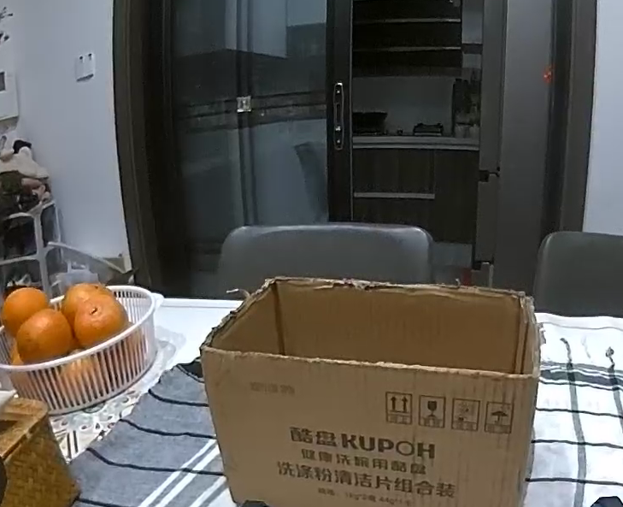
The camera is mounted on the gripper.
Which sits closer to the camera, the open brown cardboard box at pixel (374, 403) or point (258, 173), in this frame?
the open brown cardboard box at pixel (374, 403)
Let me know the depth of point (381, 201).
around 3.57 m
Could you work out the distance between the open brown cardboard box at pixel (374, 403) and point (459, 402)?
around 0.05 m
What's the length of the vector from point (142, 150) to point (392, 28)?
around 2.26 m
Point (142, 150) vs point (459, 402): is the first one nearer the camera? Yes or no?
no
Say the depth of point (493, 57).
around 1.59 m
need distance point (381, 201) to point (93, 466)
around 3.23 m
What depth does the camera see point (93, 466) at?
around 0.46 m
